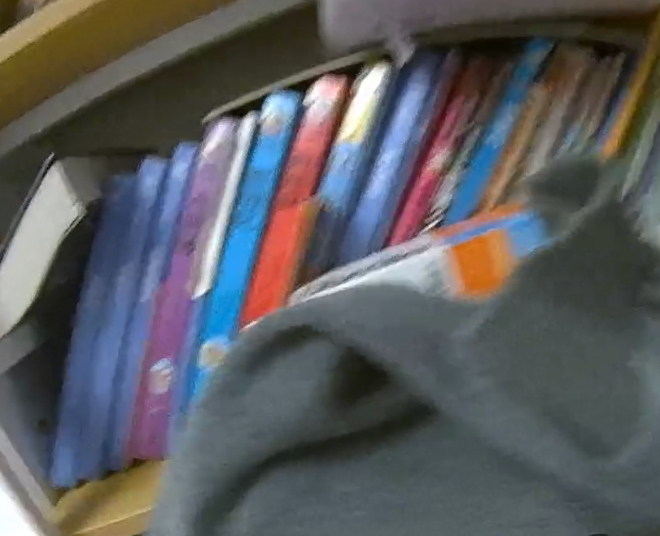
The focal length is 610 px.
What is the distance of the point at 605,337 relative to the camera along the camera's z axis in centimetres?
15.9

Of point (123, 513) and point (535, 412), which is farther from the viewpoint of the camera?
point (123, 513)

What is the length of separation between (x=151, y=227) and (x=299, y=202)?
0.098 m

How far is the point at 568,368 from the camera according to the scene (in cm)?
15.0

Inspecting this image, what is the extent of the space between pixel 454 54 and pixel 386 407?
0.264 metres

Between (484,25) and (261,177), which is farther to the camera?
(261,177)

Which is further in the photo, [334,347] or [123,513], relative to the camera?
[123,513]

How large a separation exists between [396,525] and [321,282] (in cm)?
20.9

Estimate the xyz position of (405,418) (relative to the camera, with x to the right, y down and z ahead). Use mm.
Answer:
(21, 42, 164)

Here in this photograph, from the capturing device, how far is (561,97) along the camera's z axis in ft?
1.185

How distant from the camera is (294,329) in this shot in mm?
160

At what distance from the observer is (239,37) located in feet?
1.386

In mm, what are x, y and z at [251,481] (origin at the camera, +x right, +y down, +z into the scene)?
(-22, 58, 158)

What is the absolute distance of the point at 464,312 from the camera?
158mm

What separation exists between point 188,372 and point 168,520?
24.0 centimetres

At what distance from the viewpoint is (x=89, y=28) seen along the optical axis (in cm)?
31.7

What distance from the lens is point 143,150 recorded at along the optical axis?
44.5 cm

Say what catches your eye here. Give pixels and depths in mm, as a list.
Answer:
- garment (421, 485): 156 mm
